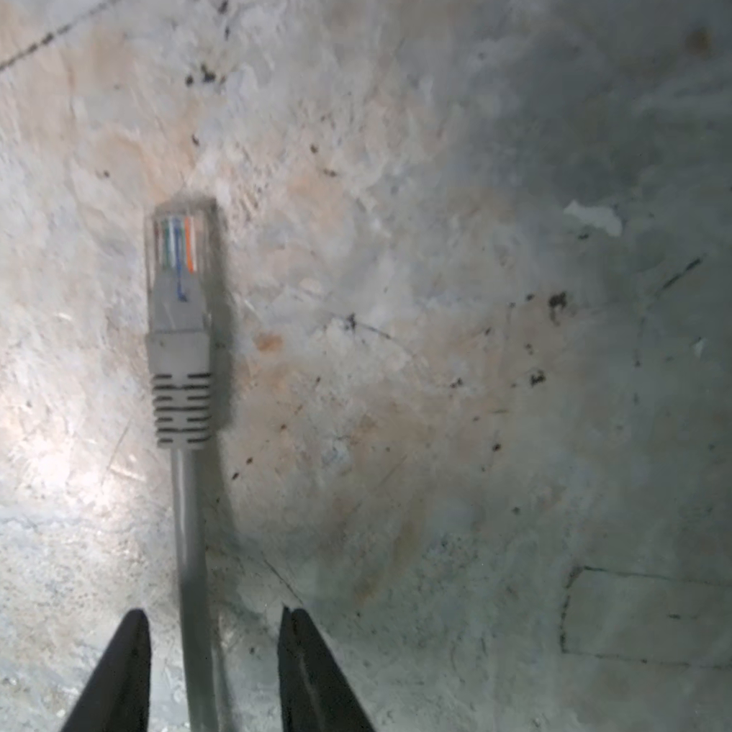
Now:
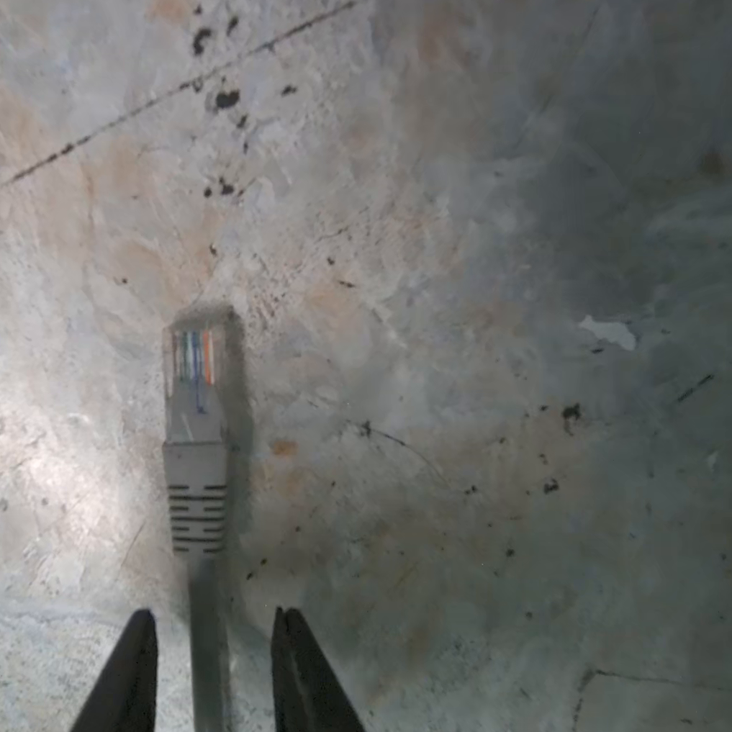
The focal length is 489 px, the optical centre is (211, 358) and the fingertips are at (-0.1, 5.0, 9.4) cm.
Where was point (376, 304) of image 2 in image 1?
[360, 193]
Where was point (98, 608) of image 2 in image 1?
[85, 512]
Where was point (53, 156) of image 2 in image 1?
[34, 46]
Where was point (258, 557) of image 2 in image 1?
[244, 456]
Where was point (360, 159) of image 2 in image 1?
[342, 42]
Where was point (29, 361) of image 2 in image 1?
[11, 260]
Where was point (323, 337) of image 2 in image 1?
[307, 229]
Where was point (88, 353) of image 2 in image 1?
[71, 249]
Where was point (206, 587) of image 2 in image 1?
[191, 481]
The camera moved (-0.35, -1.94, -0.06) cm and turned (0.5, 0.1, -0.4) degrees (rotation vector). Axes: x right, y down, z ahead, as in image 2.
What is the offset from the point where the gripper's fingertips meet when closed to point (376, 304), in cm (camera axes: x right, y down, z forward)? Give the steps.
In image 1: (360, 193)
Lens distortion: small
Corrected for the turn = (360, 193) rotated by (-0.5, -0.1, 0.4) degrees = (360, 199)
Parallax in y = 199 - 304 = -105 px
Pixels from centre = 199 - 358 = -159 px
Depth = (focal length · move down - pixels from centre · move ahead) / parallax = (489 · (-1.94) - (-159) · (-0.06)) / (-105) = (-948.66 - 9.54) / (-105) = -958.2 / (-105) = 9.1 cm
Right of the camera = (x - centre x) · depth / focal length = (376 - 211) · 9.1 / 489 = 3.1 cm
Down from the camera = (y - centre y) · depth / focal length = (304 - 358) · 9.1 / 489 = -1.0 cm
From the fingertips = (right, down, depth) - fingertips = (3.1, -1.0, 9.1) - (-0.1, 5.0, 9.4) = (3.2, -6.0, -0.3) cm
Would the fingertips close on that exact spot? no
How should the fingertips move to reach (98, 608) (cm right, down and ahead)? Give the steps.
In image 1: (85, 512)
Lens distortion: small
Corrected for the turn = (85, 512) rotated by (-0.5, -0.1, 0.4) degrees = (83, 516)
Parallax in y = 516 - 608 = -92 px
Pixels from centre = 516 - 358 = 158 px
Depth = (focal length · move down - pixels from centre · move ahead) / parallax = (489 · (-1.94) - 158 · (-0.06)) / (-92) = (-948.66 - (-9.48)) / (-92) = -939.18 / (-92) = 10.2 cm
Right of the camera ≈ -2.4 cm
Down from the camera ≈ 4.9 cm
From the fingertips = (right, down, depth) - fingertips = (-2.4, 4.9, 10.2) - (-0.1, 5.0, 9.4) = (-2.3, -0.1, 0.8) cm
Would the fingertips close on that exact spot? maybe
